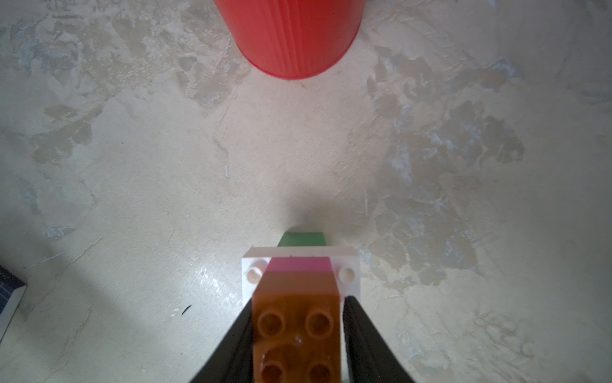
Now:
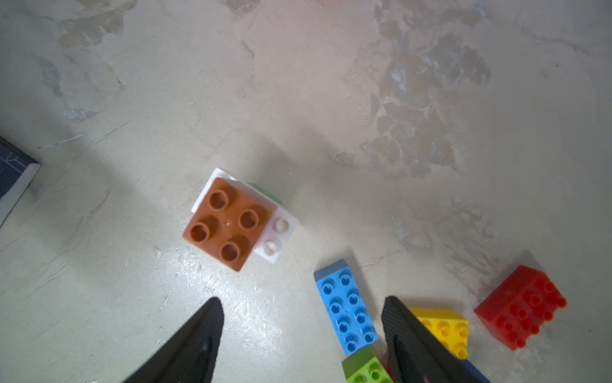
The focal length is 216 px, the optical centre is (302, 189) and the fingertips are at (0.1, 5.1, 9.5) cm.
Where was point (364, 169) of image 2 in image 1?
[362, 278]
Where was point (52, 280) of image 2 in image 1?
out of view
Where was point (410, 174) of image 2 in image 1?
[420, 281]
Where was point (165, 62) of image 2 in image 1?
[136, 170]
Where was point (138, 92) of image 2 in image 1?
[111, 204]
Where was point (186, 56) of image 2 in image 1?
[156, 161]
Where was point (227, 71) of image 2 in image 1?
[199, 174]
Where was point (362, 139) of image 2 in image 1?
[358, 243]
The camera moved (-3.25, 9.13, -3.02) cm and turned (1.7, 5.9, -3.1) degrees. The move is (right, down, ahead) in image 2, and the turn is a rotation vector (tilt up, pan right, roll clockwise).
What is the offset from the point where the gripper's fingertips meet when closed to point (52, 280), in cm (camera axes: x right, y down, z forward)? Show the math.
In image 1: out of view, so can't triangulate
Estimated depth ~ 19.2 cm
Right of the camera ~ -22.4 cm
Down from the camera ~ 7.6 cm
Offset = (right, down, depth) - fingertips = (-22.4, 7.6, 19.2) - (0.1, 5.1, 9.5) = (-22.5, 2.5, 9.7) cm
Between the fingers? no
